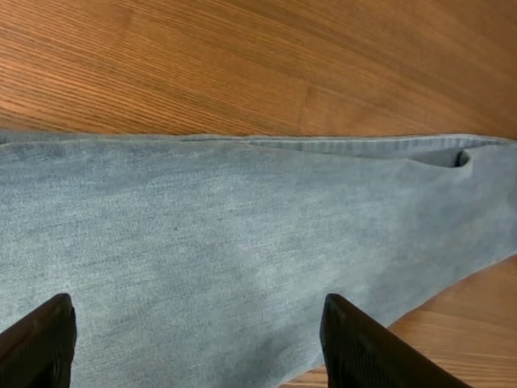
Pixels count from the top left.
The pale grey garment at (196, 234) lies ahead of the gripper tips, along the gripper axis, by 17.8 centimetres.
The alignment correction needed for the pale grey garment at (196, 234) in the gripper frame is 0.4 centimetres to the left and 9.9 centimetres down.
